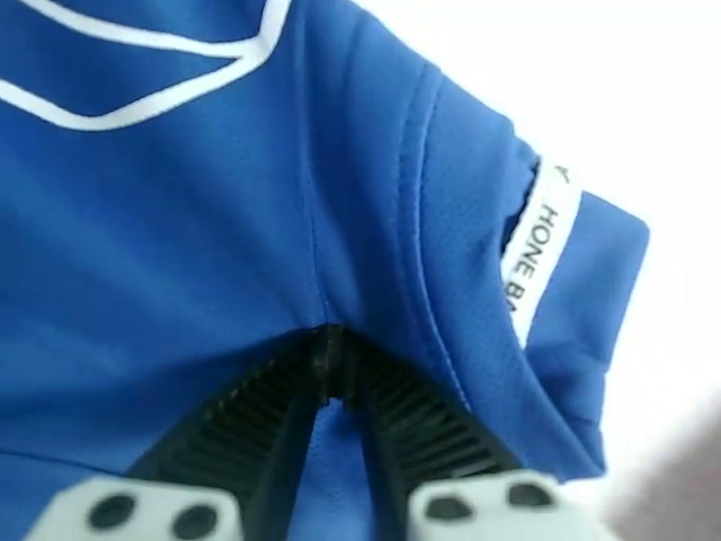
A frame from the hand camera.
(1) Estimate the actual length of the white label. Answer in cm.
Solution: 3.3
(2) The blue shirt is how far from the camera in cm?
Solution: 11.5
